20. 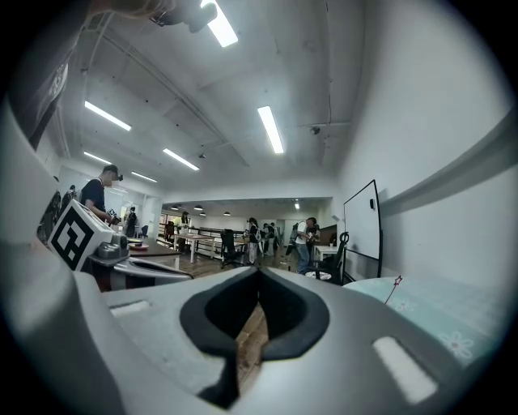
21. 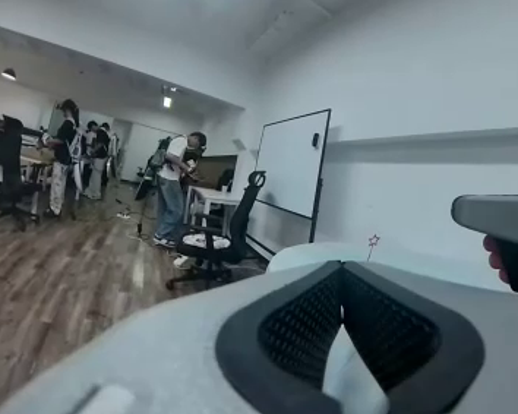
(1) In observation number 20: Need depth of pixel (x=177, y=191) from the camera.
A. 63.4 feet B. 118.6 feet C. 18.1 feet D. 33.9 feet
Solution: C
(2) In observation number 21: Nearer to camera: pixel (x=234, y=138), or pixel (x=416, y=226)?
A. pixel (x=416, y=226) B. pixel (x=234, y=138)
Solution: A
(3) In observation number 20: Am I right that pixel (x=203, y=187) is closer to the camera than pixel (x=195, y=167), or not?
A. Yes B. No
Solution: B
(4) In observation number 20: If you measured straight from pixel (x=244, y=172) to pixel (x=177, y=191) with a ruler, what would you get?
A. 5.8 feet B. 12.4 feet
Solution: B
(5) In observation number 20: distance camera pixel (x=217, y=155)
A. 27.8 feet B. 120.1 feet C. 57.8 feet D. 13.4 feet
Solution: D
